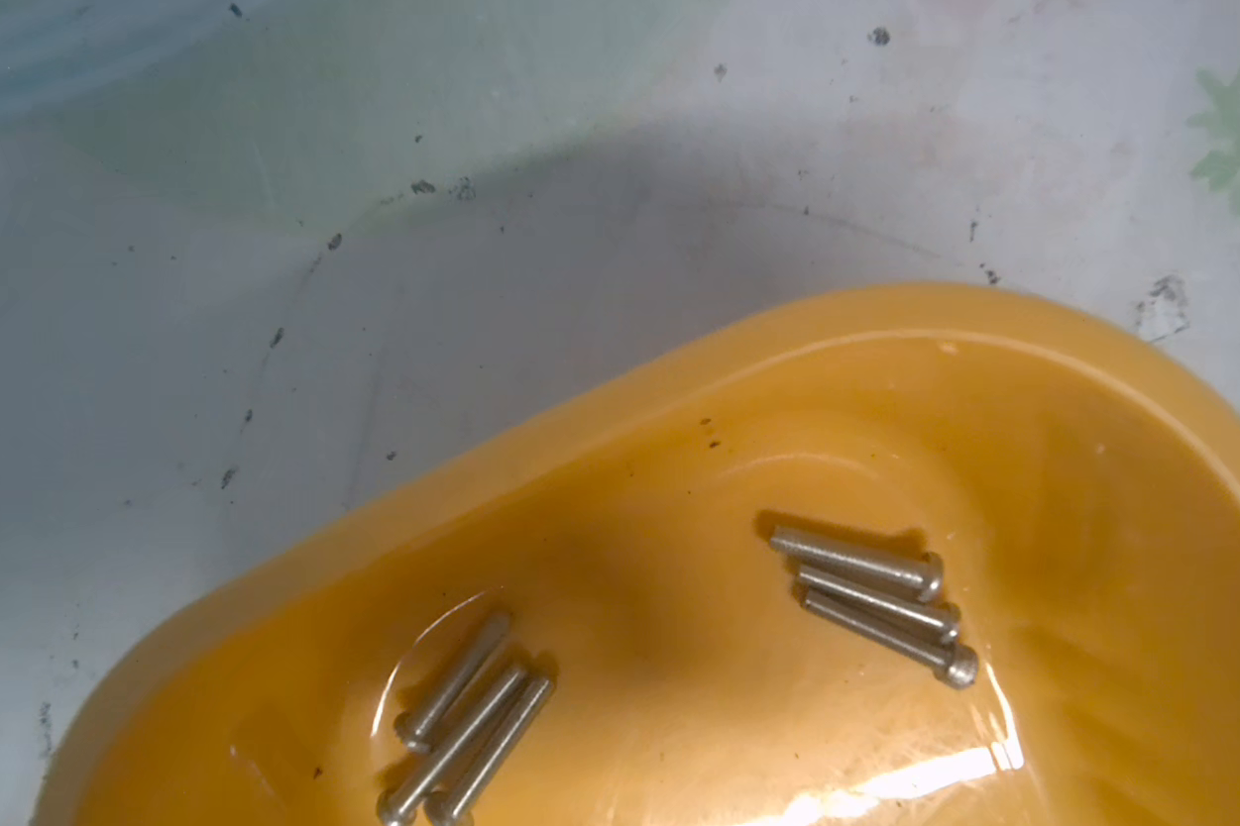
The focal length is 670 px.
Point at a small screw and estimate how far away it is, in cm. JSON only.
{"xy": [954, 663], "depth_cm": 13.4}
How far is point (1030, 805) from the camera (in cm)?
13.9
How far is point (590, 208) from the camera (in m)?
0.13
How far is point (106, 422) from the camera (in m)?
0.14
